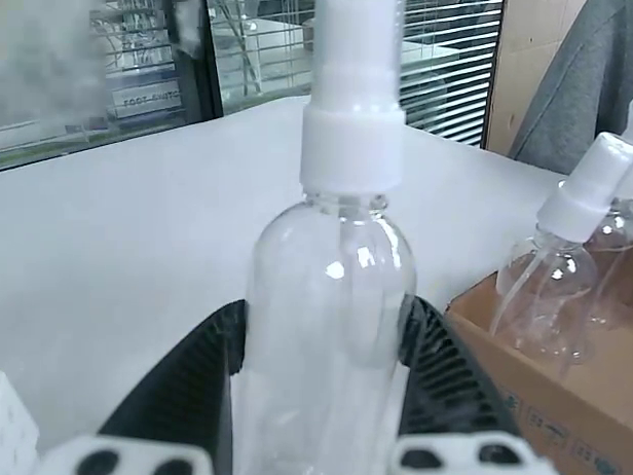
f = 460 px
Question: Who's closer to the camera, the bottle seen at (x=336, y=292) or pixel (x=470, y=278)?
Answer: the bottle seen at (x=336, y=292)

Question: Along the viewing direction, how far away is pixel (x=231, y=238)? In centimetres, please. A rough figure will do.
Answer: 41 centimetres

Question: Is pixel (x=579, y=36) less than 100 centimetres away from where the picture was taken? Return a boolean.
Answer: true

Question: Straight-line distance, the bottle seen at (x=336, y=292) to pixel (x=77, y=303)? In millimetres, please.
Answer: 296 millimetres

